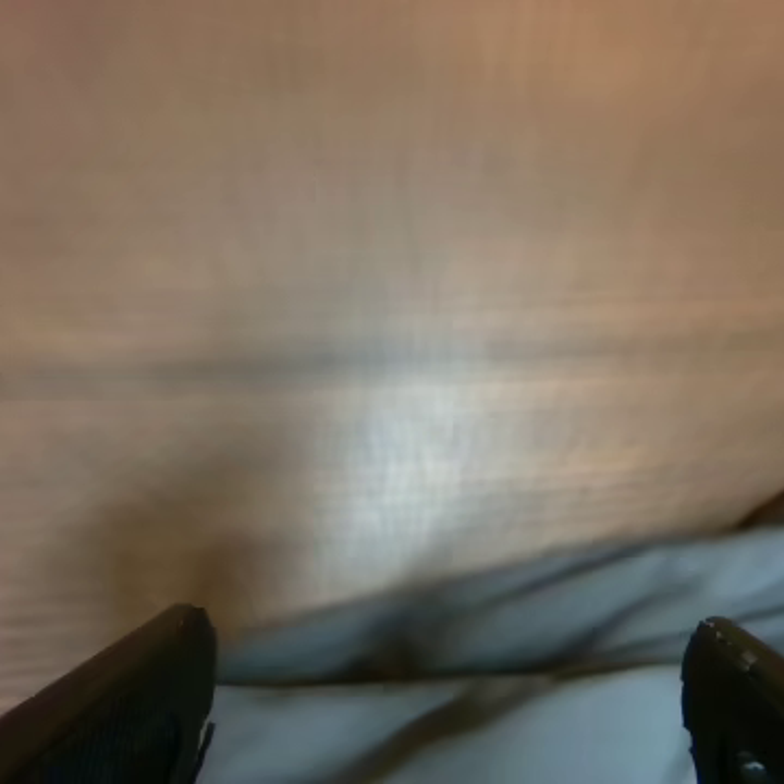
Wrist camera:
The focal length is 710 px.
- What is the forward (approach-axis) distance from the jaw tips to the grey garment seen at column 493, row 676? Answer in millimeters. Number only.
= 75
- Looking at the image, how far left or right of the fingertips is the grey garment? Answer in millimeters. Number only. Count left as positive.
= -12
